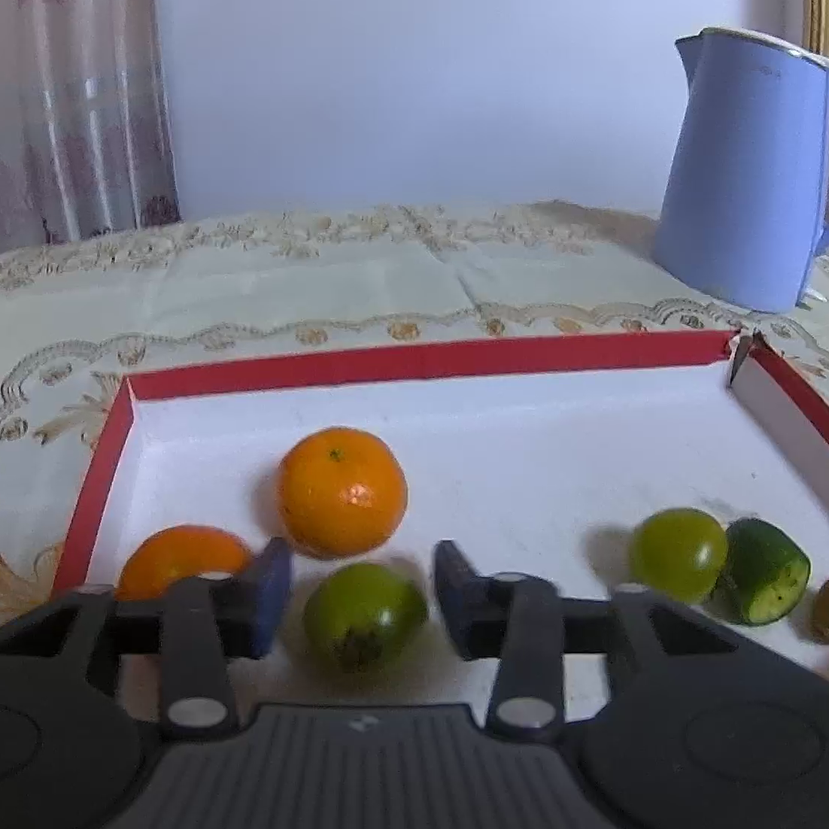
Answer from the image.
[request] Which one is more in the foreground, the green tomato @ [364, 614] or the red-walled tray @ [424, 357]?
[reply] green tomato
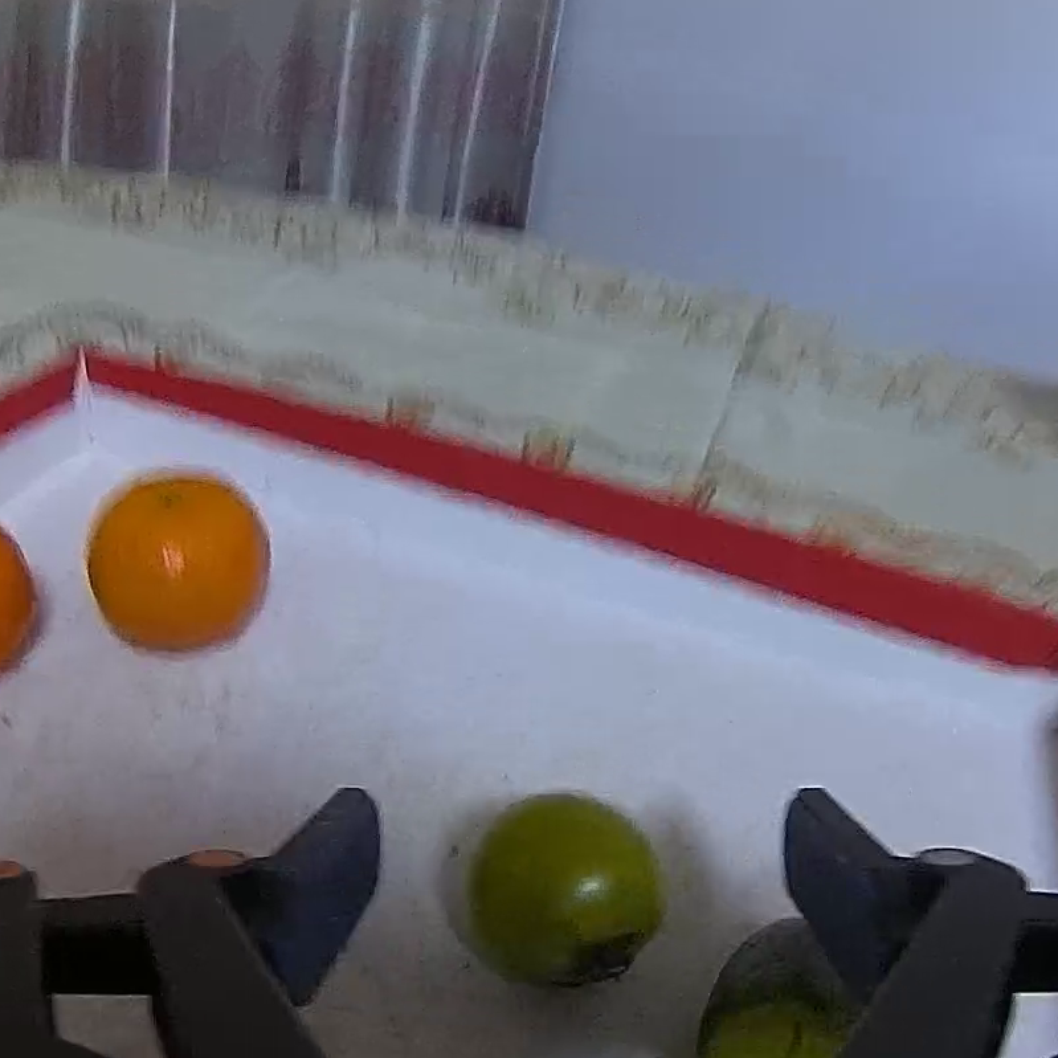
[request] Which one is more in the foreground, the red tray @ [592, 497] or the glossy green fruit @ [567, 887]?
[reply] glossy green fruit
